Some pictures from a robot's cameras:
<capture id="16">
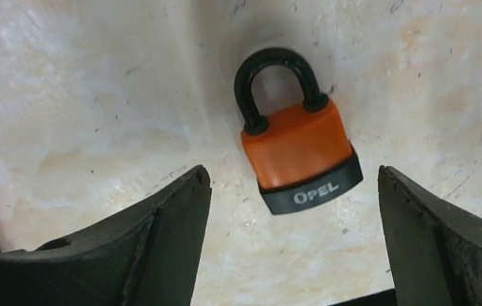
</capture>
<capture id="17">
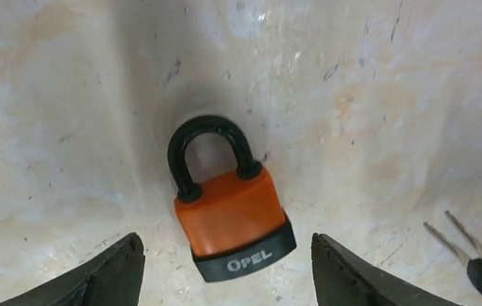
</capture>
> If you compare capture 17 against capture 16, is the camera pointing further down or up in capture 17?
Up
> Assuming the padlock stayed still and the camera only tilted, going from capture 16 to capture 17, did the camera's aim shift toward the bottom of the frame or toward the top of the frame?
Toward the top of the frame
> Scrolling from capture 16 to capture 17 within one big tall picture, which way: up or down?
Up
